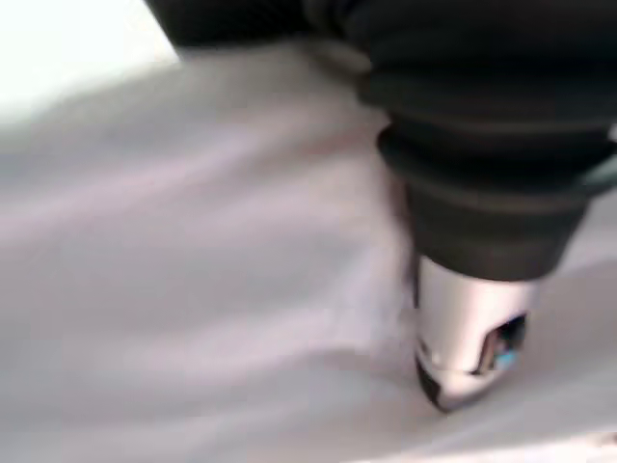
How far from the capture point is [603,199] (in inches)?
4.42

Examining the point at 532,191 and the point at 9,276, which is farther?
the point at 9,276

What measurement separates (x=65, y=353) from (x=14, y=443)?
3.0 centimetres

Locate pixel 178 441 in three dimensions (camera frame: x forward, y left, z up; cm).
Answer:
(10.0, 4.5, -6.4)

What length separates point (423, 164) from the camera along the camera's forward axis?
8.1 centimetres

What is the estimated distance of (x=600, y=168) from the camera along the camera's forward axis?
0.073 m

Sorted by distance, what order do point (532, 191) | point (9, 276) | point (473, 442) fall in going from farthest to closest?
point (9, 276) > point (473, 442) > point (532, 191)

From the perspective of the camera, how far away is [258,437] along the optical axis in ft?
0.322

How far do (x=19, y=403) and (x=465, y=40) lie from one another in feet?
0.570

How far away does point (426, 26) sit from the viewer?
8.2 centimetres

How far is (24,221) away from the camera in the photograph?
109 mm

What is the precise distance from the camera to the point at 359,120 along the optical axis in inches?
4.28

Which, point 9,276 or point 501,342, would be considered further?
point 9,276

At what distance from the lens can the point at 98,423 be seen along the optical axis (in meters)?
0.100

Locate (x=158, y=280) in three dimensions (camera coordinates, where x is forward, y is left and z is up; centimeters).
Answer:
(10.8, 5.6, -1.1)

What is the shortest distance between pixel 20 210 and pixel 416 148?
0.138 metres

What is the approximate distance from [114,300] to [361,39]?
0.122 meters

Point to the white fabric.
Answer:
[194, 271]
